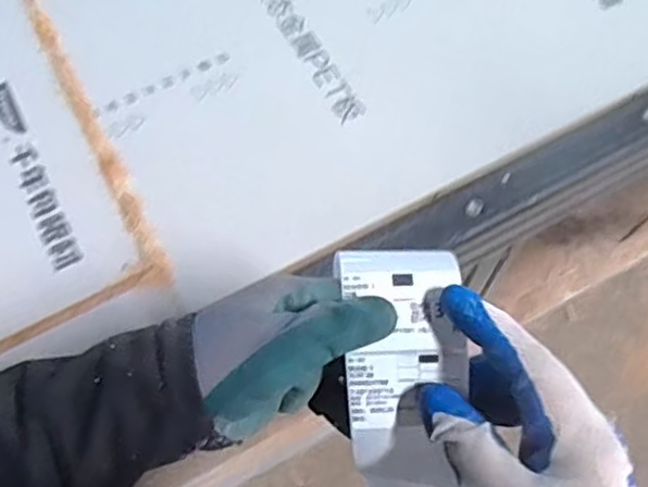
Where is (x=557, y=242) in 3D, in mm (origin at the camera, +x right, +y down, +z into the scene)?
(513, -1, 1555)

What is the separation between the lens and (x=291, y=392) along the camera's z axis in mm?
382

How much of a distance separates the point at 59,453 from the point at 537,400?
0.222m

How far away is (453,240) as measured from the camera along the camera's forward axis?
1.873 ft

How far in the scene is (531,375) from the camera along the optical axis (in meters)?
0.315

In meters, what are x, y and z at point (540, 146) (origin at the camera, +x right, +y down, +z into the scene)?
(0.188, -0.084, 0.611)

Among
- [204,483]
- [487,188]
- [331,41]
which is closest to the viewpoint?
[487,188]

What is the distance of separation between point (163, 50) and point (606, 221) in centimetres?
123.1

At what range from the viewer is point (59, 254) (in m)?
0.575

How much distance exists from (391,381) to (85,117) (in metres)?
0.404

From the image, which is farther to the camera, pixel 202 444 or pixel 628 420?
pixel 628 420

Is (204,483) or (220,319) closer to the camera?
(220,319)

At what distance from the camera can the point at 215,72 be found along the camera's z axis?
642mm

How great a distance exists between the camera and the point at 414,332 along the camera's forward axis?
35.3 centimetres

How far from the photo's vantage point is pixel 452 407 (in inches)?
13.50

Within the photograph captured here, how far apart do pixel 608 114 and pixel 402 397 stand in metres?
0.387

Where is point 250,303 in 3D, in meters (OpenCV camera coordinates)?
(-0.037, 0.030, 0.348)

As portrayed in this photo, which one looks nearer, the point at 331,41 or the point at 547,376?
the point at 547,376

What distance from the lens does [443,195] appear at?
23.75 inches

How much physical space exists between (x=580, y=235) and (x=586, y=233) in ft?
0.056

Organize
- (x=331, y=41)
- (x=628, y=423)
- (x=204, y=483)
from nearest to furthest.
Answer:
(x=331, y=41), (x=204, y=483), (x=628, y=423)

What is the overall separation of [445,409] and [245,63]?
41.7cm

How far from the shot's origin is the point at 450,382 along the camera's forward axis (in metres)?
0.355
